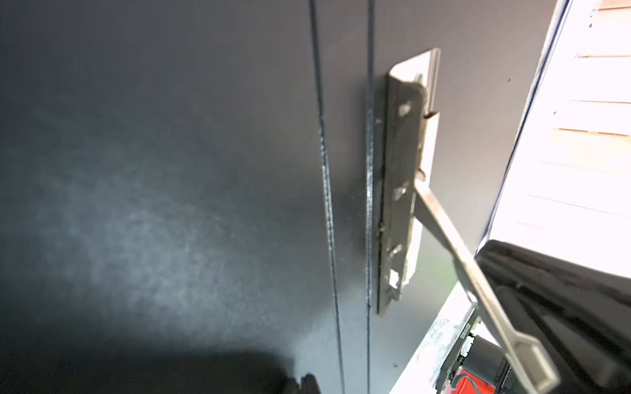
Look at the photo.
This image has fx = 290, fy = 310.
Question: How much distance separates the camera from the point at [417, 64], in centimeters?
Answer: 9.3 centimeters.

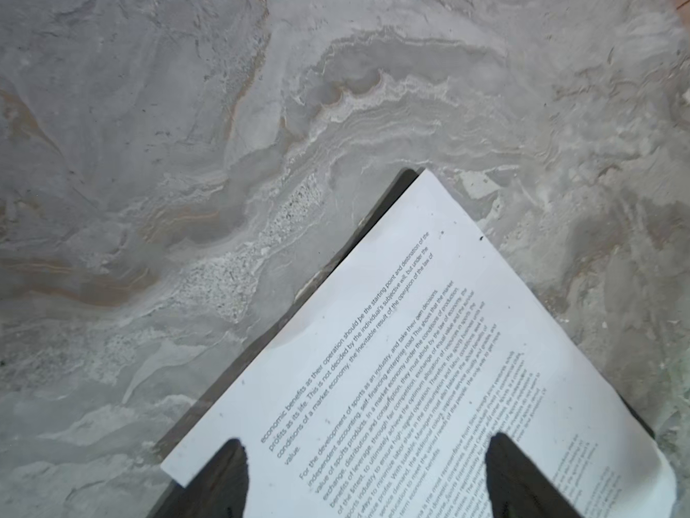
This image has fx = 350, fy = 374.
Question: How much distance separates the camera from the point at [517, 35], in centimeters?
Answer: 28.5 centimeters.

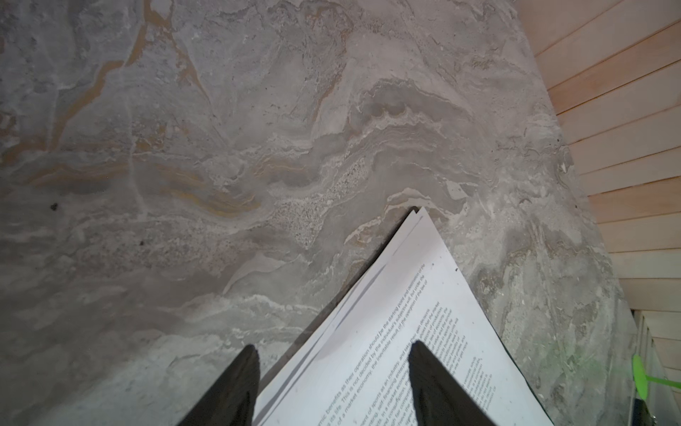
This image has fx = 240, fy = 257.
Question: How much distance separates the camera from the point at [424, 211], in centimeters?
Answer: 22.3 centimeters.

